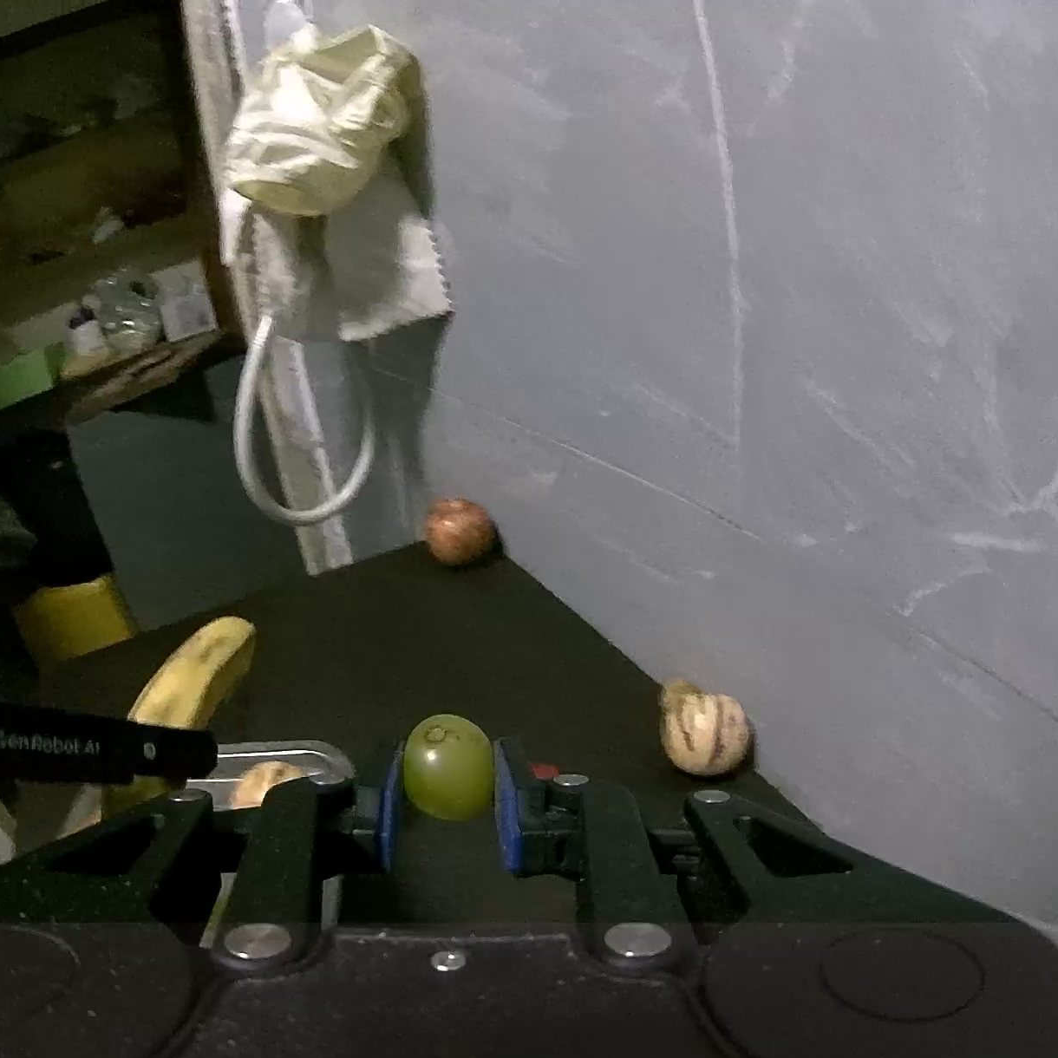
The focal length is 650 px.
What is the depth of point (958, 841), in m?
0.22
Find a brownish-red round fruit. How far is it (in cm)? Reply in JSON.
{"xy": [458, 526], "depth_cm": 58.7}
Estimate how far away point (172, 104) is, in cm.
140.8
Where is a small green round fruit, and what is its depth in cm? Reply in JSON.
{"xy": [448, 760], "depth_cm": 13.8}
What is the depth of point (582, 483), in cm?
45.6
